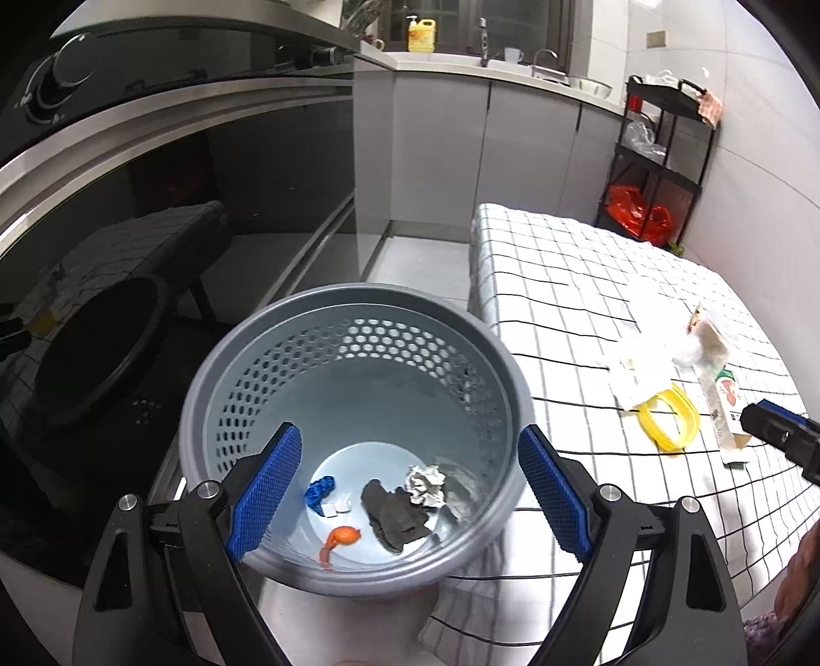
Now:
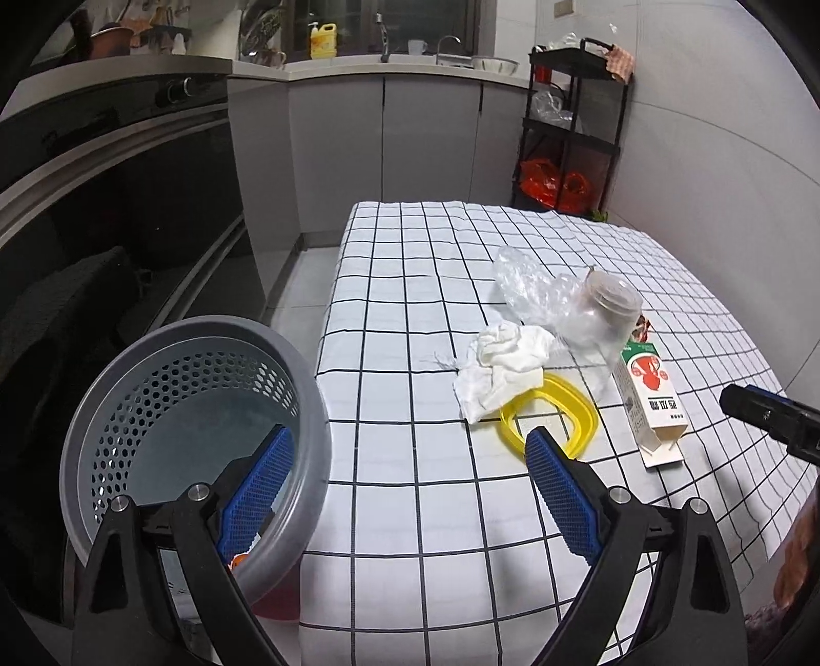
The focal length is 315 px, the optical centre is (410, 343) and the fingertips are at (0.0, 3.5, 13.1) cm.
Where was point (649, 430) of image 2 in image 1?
[729, 435]
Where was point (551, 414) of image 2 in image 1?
[668, 413]
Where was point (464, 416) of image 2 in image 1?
[620, 405]
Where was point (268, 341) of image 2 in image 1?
[466, 320]
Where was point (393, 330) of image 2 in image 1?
[555, 327]
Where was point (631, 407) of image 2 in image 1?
[716, 417]
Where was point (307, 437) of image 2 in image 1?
[525, 409]
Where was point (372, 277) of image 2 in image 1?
[525, 277]
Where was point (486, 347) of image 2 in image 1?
[629, 354]
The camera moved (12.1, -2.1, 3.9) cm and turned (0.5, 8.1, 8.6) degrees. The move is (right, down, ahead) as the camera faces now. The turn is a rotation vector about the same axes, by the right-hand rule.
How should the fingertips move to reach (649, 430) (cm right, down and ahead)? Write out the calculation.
Match in image 1: (729, 435)
Lens distortion: noticeable, but triangulation still works here
With the camera's turn undone = (729, 435) rotated by (-0.5, -8.1, -8.6) degrees = (659, 387)
Parallax in y = 387 - 430 = -43 px
Pixels from centre = 387 - 343 = 44 px
Depth = (focal length * move down - pixels from centre * move ahead) / parallax = (315 * (-2.1) - 44 * 3.9) / (-43) = (-661.5 - 171.6) / (-43) = -833.1 / (-43) = 19.4 cm
Right of the camera ≈ 19.3 cm
Down from the camera ≈ 7.1 cm
Offset = (right, down, depth) - fingertips = (19.3, 7.1, 19.4) - (0.0, 3.5, 13.1) = (19.3, 3.6, 6.3) cm
Would the fingertips close on that exact spot? no
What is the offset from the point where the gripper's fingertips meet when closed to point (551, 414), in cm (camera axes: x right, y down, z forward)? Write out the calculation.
Match in image 1: (668, 413)
Lens distortion: too large to triangulate
Depth by eye ≈ 22.6 cm
Right of the camera ≈ 11.1 cm
Down from the camera ≈ 5.6 cm
Offset = (right, down, depth) - fingertips = (11.1, 5.6, 22.6) - (0.0, 3.5, 13.1) = (11.1, 2.1, 9.5) cm
Would the fingertips close on that exact spot? no
